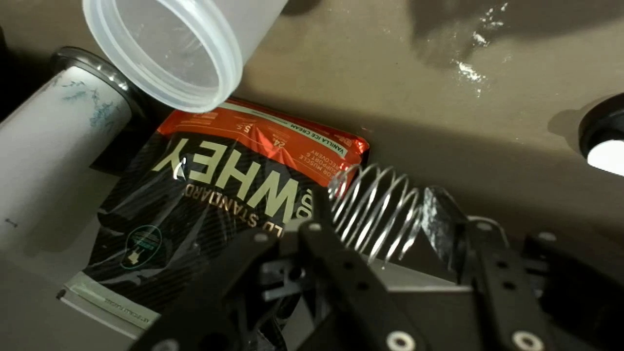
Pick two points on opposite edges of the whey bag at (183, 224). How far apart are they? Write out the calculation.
Physical size ≈ 32.8 cm
Opposite edges: (103, 308), (287, 116)
Size in pixels = √((287 - 103)² + (308 - 116)²) = 266 px
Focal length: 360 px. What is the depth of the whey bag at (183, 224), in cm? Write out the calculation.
Depth = focal length · physical size / size in pixels = 360 · 32.8 / 266 = 44.4 cm
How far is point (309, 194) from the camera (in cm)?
43.1
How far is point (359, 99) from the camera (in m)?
0.435
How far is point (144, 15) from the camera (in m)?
0.233
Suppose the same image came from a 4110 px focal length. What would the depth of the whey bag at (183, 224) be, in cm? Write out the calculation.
Depth = focal length · physical size / size in pixels = 4110 · 32.8 / 266 = 506.8 cm
